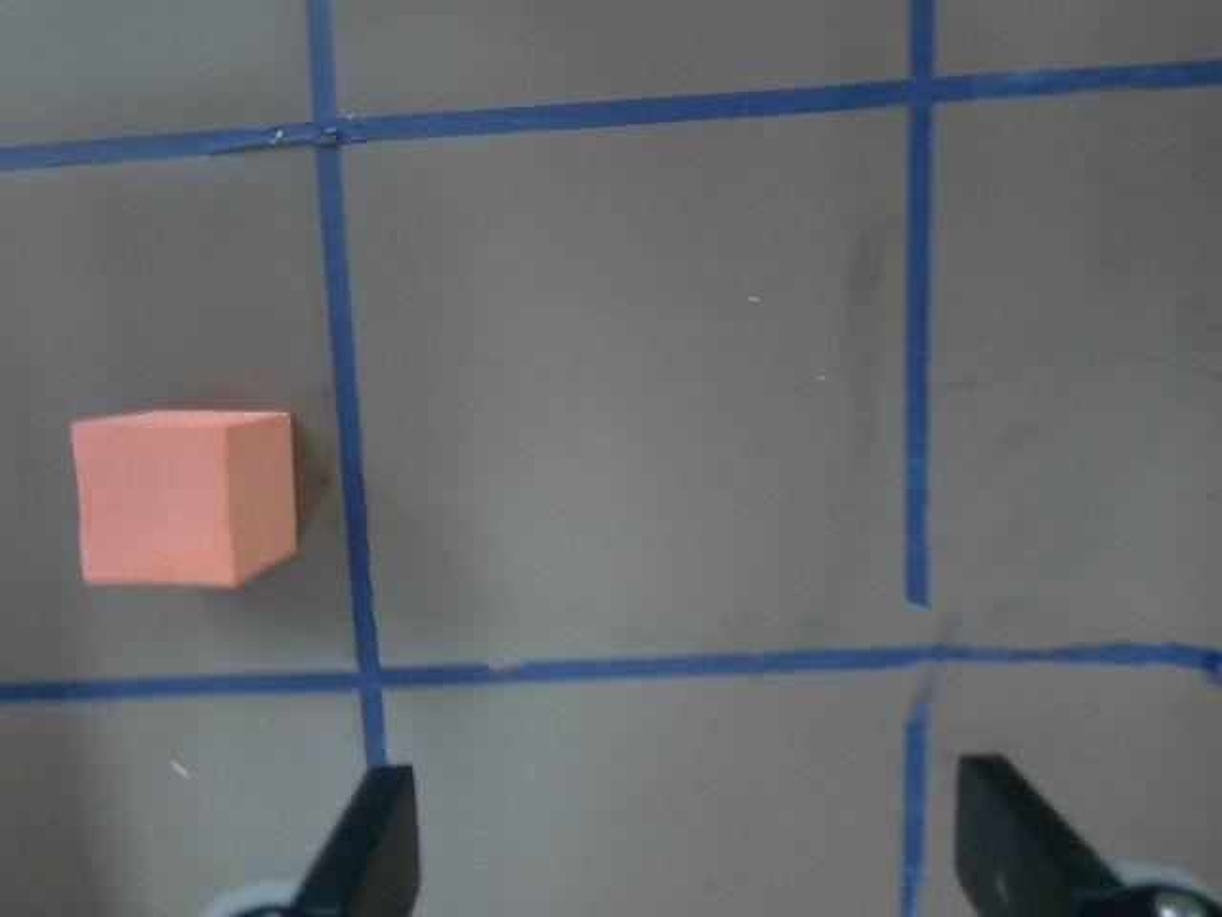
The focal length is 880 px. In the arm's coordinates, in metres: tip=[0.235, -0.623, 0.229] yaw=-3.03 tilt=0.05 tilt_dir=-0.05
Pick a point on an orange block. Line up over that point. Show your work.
Orange block: at (188, 505)
Spot straight below the gripper: (668, 548)
Error right in the picture ~ -0.178 m
Error up in the picture ~ 0.029 m
Picture right, in the arm's axes = (cos(yaw), sin(yaw)) = (cos(-3.03), sin(-3.03)) = (-0.994, -0.111)
Picture up, in the arm's axes = (-sin(yaw), cos(yaw)) = (0.111, -0.994)
Move = error right * picture right + error up * picture up = -0.178 * (-0.994, -0.111) + 0.029 * (0.111, -0.994) = (0.180, -0.009) m
Goal = tip + move = (0.235, -0.623) + (0.180, -0.009) = (0.415, -0.632) m
Length of the move = sqrt(0.180**2 + (-0.009)**2) = 0.180 m
Lined up before the move (within 0.02 m)? 0.180 >= 0.02, so no
